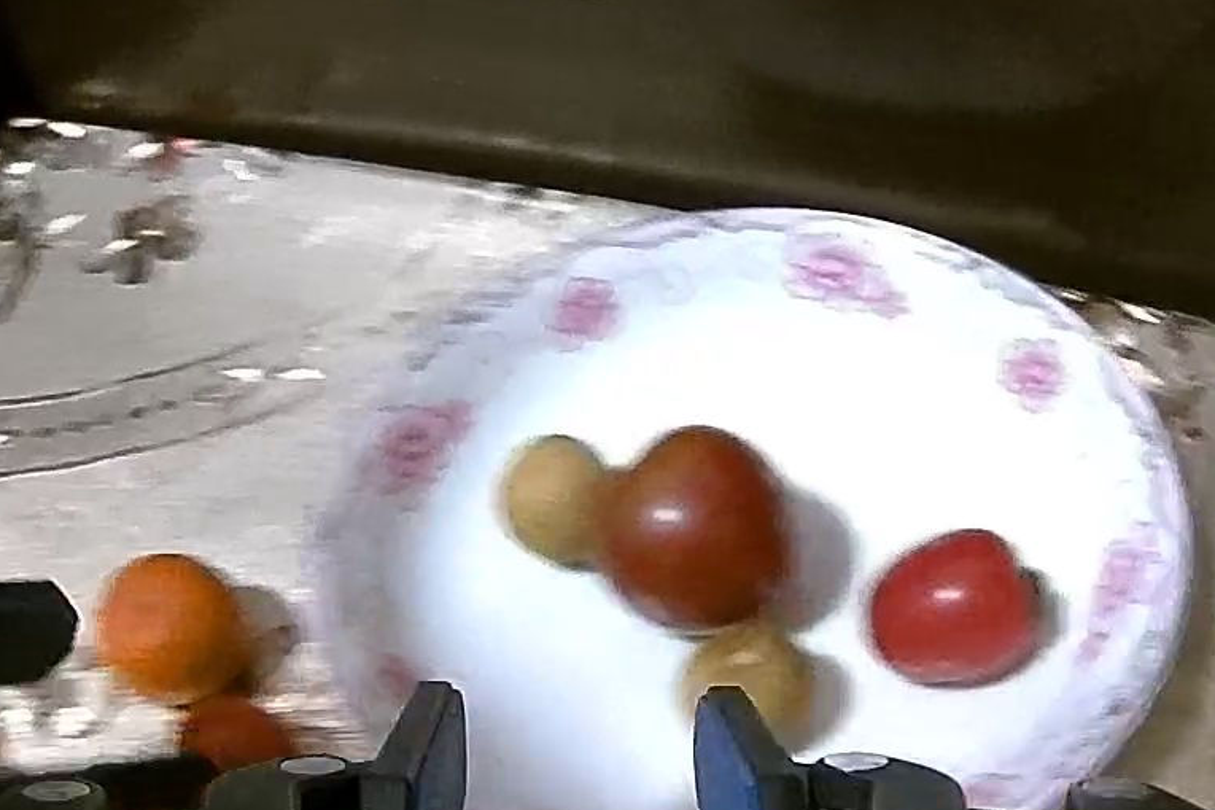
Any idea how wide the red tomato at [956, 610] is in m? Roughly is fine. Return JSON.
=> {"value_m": 0.03}
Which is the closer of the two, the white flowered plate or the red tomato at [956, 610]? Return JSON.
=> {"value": "red tomato"}
